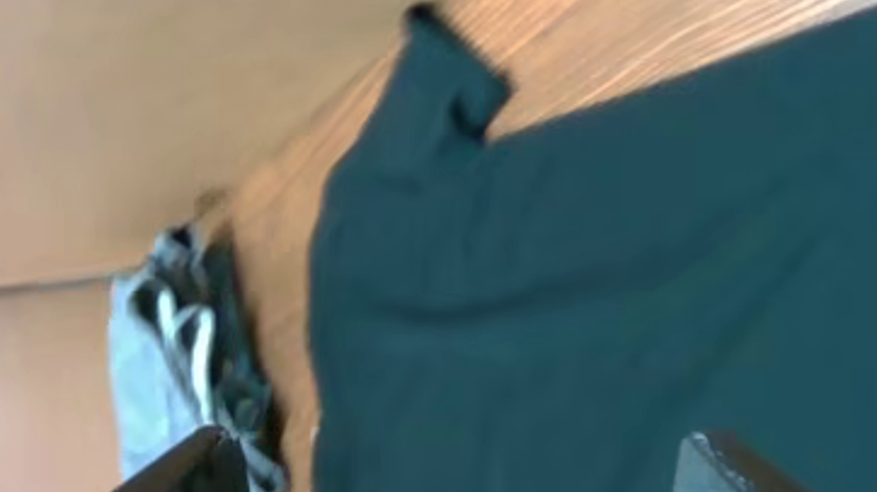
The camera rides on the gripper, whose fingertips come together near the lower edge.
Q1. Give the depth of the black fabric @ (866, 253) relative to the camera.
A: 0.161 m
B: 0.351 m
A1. B

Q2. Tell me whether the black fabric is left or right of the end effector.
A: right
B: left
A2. A

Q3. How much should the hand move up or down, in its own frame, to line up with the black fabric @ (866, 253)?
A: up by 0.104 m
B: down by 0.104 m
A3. B

